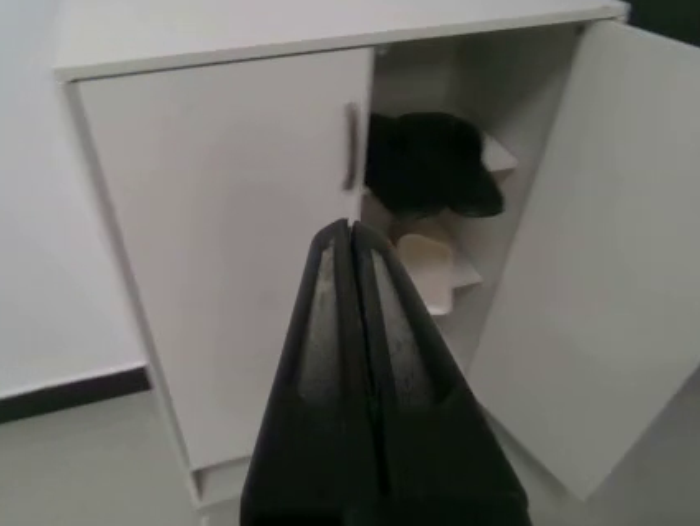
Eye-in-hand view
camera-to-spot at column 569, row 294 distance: 62.5 centimeters
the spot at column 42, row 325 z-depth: 79.8 centimeters
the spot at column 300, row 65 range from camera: 39.9 centimeters
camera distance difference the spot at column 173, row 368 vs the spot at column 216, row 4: 14.2 centimeters
